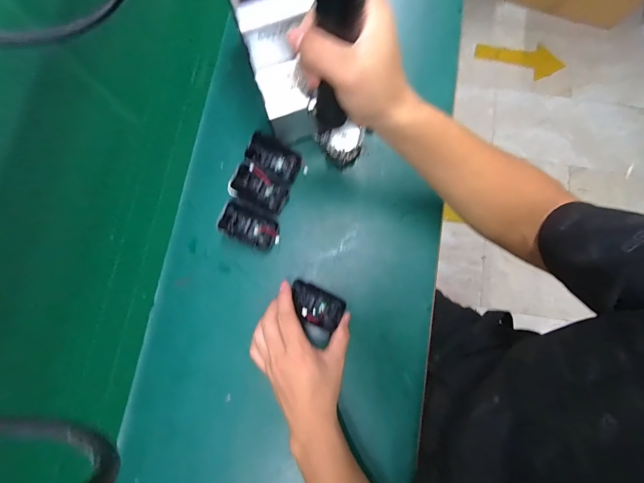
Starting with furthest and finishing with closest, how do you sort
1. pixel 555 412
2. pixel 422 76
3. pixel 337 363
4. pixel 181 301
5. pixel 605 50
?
1. pixel 605 50
2. pixel 422 76
3. pixel 181 301
4. pixel 337 363
5. pixel 555 412

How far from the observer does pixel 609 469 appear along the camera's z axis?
177 mm

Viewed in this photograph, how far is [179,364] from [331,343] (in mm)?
188

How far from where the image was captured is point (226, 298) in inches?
15.61

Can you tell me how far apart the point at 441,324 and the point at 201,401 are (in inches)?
14.69

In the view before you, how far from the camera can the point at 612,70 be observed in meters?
1.263

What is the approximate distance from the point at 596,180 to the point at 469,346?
1259mm

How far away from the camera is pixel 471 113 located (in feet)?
4.200

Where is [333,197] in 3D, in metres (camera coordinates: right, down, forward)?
(0.016, -0.058, 0.415)

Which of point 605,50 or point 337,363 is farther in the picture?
point 605,50

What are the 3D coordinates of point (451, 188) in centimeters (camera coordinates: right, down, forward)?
(13.4, -5.5, 32.0)

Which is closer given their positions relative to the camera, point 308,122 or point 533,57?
point 308,122

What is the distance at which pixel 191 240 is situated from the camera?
15.72 inches

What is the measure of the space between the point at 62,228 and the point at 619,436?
0.607m

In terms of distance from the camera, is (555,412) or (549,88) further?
(549,88)

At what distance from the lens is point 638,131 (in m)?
1.282

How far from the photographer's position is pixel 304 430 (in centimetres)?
31.8

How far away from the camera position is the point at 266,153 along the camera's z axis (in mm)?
411

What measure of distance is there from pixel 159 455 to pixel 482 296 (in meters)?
1.094

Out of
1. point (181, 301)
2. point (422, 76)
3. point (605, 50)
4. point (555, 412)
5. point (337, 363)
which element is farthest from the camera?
point (605, 50)

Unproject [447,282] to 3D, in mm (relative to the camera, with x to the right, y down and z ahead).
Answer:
(478, 158, 1179)

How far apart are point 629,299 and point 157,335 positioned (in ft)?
1.472

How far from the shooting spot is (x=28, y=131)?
45.3cm
